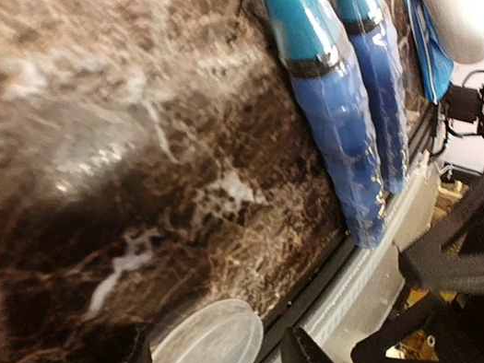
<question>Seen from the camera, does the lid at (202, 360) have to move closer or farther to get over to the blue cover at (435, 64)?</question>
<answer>farther</answer>
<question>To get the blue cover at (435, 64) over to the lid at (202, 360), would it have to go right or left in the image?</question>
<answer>left</answer>
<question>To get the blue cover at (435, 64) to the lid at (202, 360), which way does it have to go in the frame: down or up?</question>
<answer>down</answer>
